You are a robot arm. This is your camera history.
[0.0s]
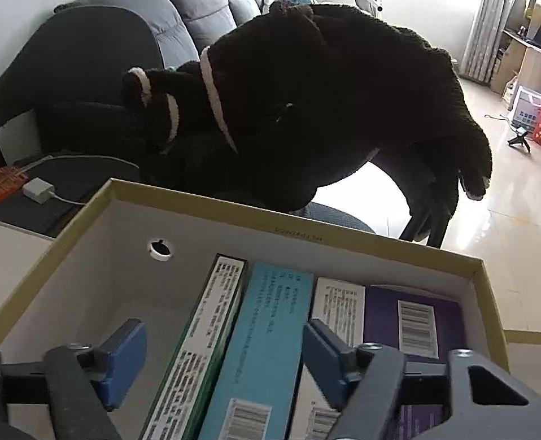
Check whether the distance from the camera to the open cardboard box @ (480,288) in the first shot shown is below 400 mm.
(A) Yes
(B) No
A
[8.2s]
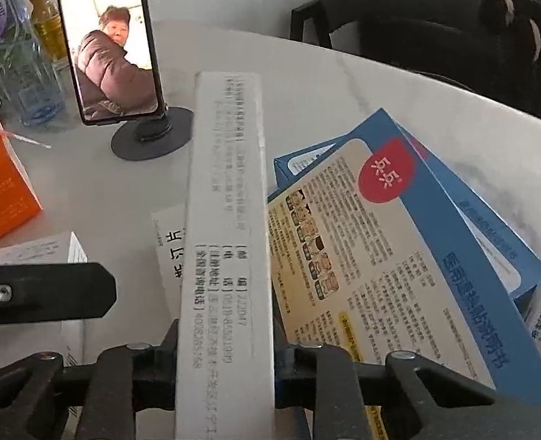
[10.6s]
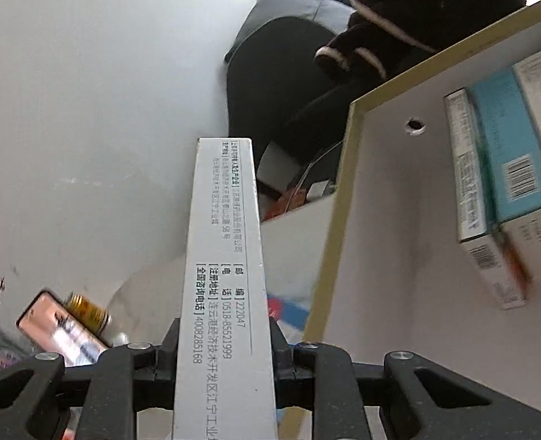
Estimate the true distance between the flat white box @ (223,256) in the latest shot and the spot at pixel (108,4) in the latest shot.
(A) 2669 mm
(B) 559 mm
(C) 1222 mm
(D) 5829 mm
C
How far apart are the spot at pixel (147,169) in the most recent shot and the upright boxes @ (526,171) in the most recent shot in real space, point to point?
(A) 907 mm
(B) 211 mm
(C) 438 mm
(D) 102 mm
A
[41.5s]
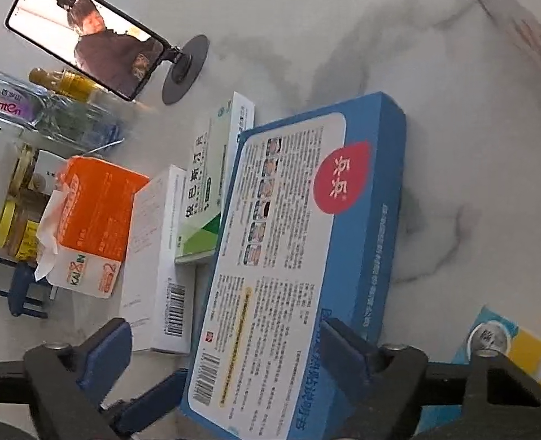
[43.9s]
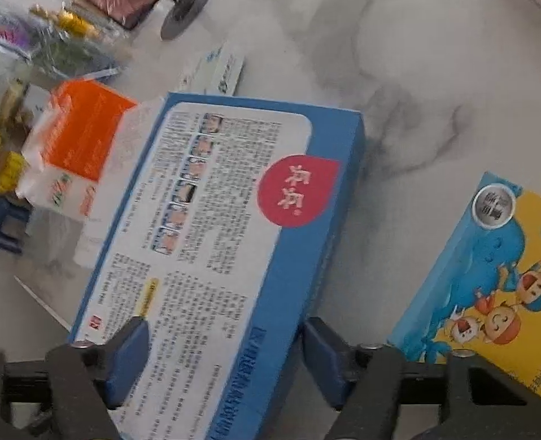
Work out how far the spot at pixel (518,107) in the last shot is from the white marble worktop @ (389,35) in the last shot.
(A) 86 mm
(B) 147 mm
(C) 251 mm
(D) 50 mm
A
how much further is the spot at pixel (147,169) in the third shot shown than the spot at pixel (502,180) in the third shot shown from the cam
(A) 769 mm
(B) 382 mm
A
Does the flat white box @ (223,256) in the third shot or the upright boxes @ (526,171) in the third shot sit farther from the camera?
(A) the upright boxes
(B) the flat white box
A
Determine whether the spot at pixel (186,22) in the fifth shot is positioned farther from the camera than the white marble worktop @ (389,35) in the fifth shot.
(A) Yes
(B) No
A
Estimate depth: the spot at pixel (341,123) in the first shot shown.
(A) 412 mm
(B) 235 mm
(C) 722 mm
C
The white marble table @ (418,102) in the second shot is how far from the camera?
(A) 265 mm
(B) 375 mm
B
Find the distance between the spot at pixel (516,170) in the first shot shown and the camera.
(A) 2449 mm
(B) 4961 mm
A
